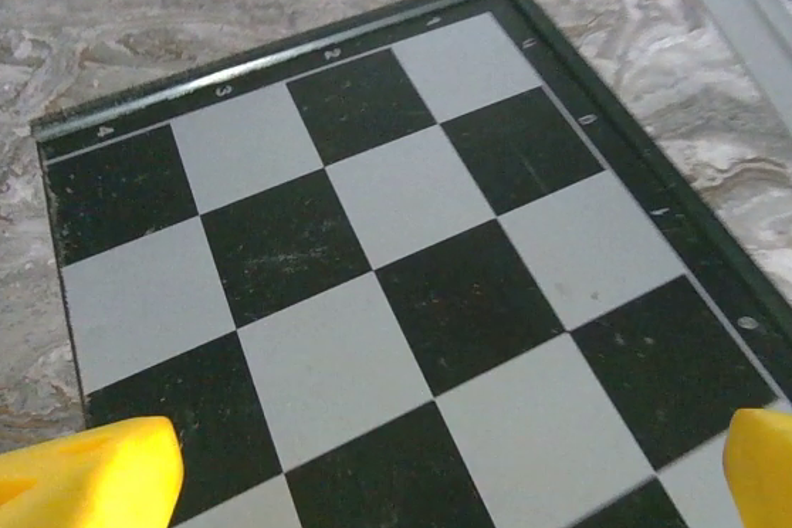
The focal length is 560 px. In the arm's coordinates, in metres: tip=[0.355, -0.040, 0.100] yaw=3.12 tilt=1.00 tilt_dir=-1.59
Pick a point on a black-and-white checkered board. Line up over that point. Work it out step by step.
Black-and-white checkered board: at (425, 348)
Going straight down, the gripper lands at: (453, 479)
Gap right in the picture ~ -0.007 m
Gap up in the picture ~ 0.032 m
Picture right, in the arm's axes = (cos(yaw), sin(yaw)) = (cos(3.12), sin(3.12)) = (-1.000, 0.022)
Picture up, in the arm's axes = (-sin(yaw), cos(yaw)) = (-0.022, -1.000)
Move = gap right * picture right + gap up * picture up = -0.007 * (-1.000, 0.022) + 0.032 * (-0.022, -1.000) = (0.006, -0.032) m
Target = tip + move = (0.355, -0.040) + (0.006, -0.032) = (0.361, -0.072) m
Length of the move = sqrt(0.006**2 + (-0.032)**2) = 0.033 m
Lined up before moving (within 0.02 m)? 0.033 >= 0.02, so no
